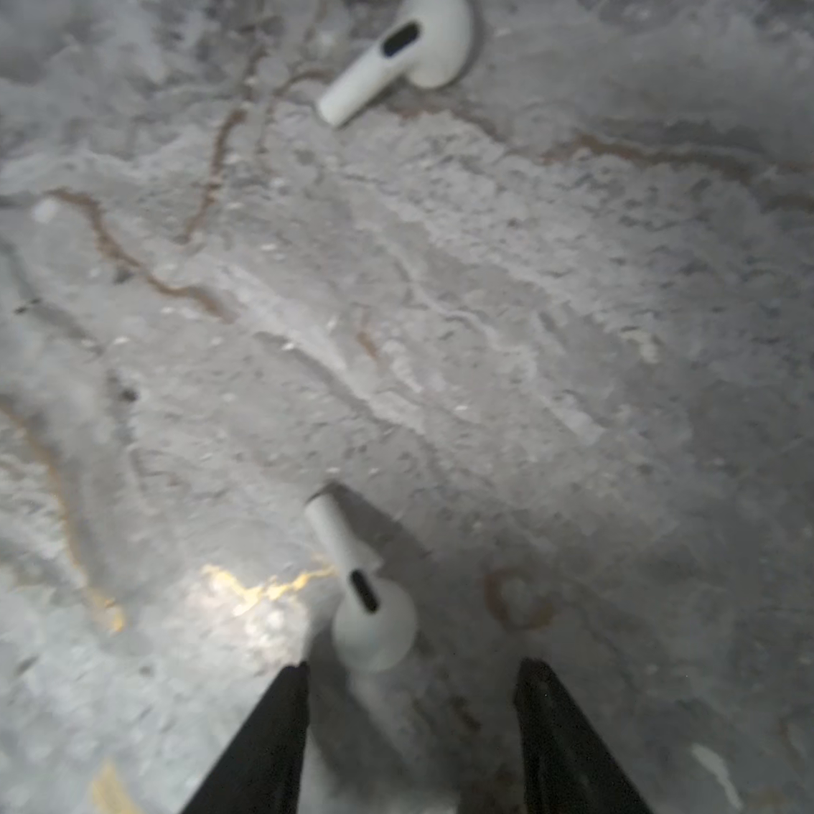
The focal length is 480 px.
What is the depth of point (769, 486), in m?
0.10
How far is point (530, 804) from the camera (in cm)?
9.5
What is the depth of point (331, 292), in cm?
9.9
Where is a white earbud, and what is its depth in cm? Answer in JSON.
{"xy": [420, 49], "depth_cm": 8.6}
